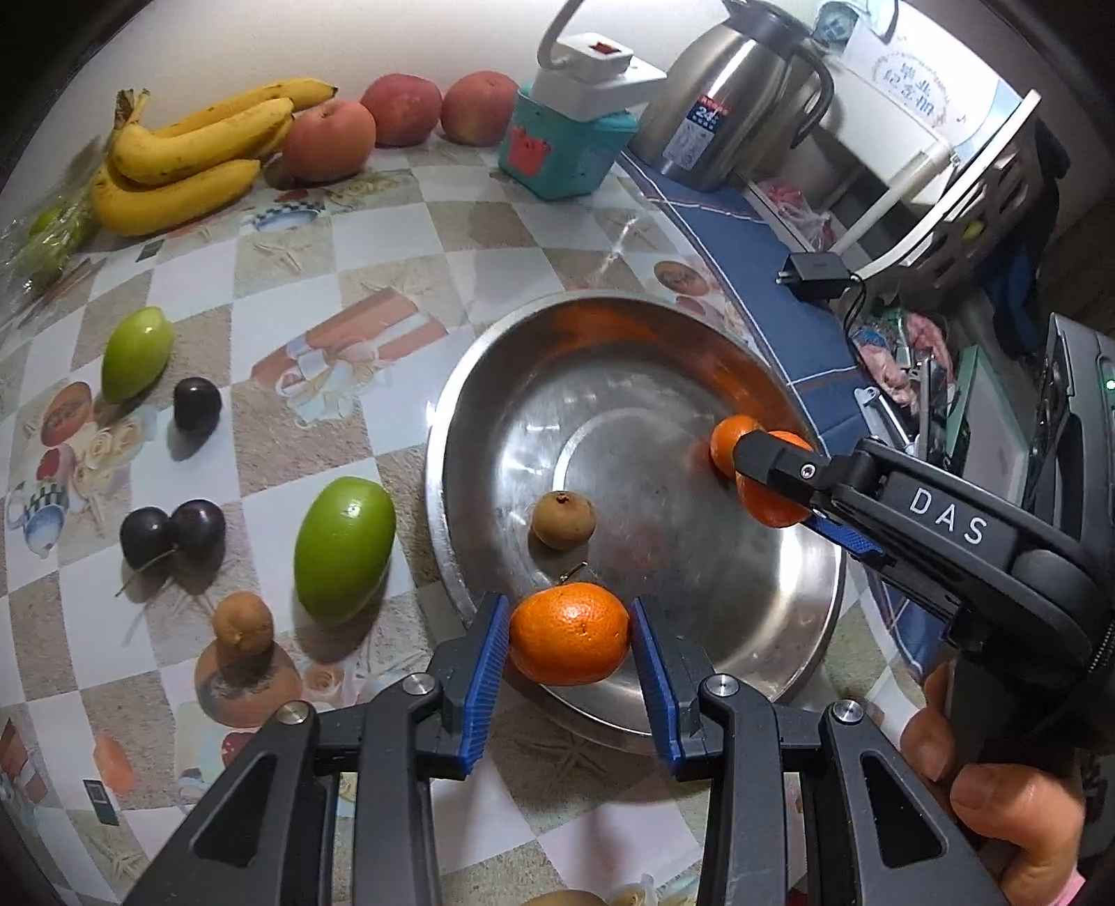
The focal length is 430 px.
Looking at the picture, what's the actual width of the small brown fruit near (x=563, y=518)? Approx. 2.9cm.
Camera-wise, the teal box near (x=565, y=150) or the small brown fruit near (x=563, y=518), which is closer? The small brown fruit.
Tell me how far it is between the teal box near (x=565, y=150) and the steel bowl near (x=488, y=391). Approx. 21.3cm.
